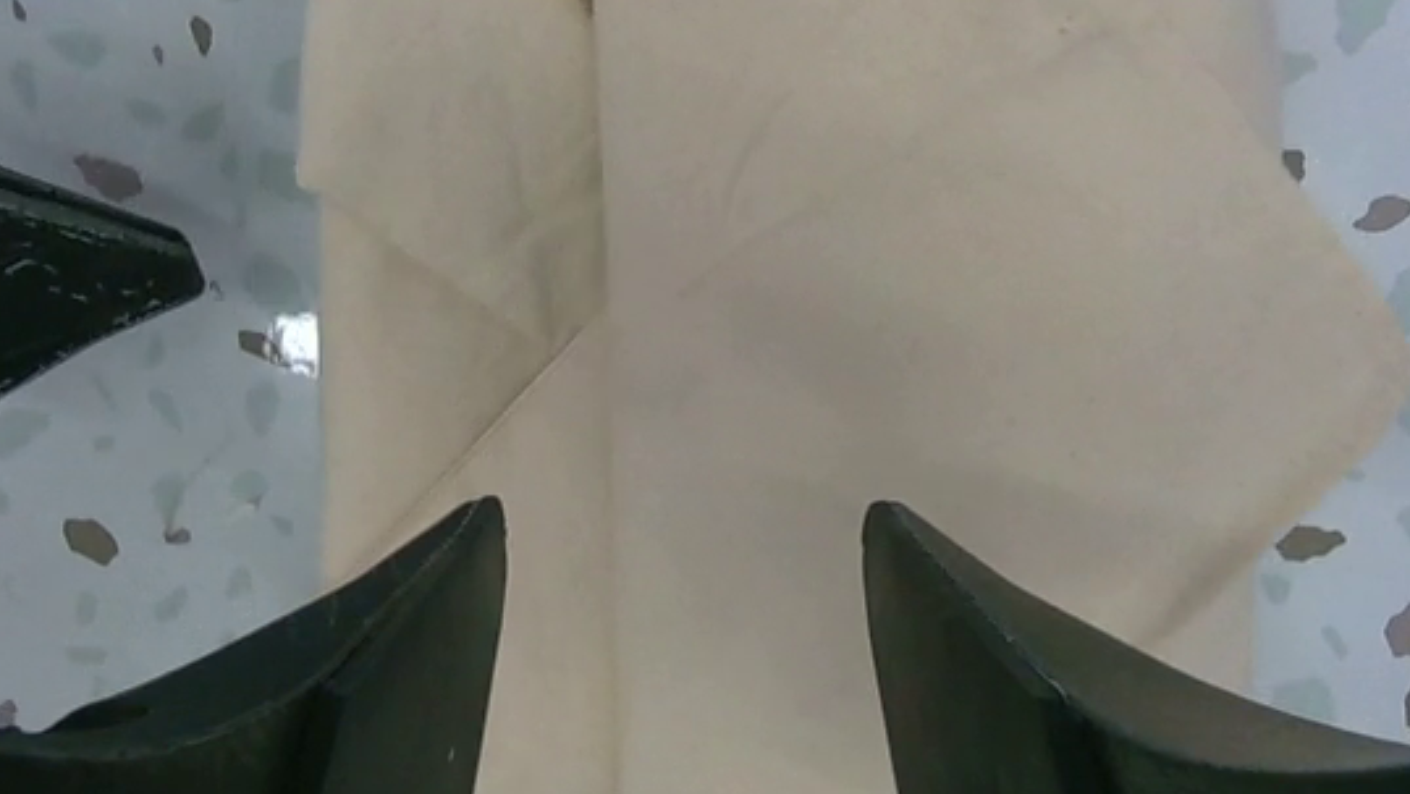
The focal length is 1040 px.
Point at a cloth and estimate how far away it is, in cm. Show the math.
Location: (790, 155)
Edges: (322, 381), (1390, 319)
Apparent span = √((1390 − 322)² + (381 − 319)²) = 1070 px
True span ≈ 23.0 cm
Distance from the camera = focal length × true span / apparent span = 1040 × 23.0 / 1070 = 22.4 cm
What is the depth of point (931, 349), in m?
0.20
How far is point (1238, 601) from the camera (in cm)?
21.7
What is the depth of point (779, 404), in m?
0.22
